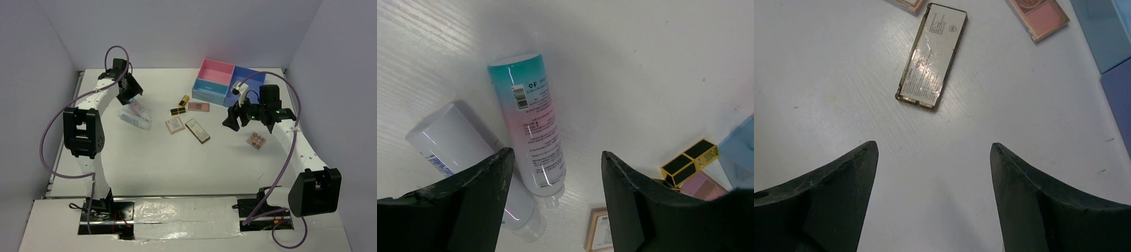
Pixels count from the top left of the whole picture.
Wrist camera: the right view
Please check if the long brown palette seen at (931,54)'s width goes beyond 2 cm.
yes

What's the real length of the long brown palette seen at (931,54), longest dimension? (in cm)
approx. 12.7 cm

distance camera the long brown palette seen at (931,54)
(in cm)
approx. 32.6 cm

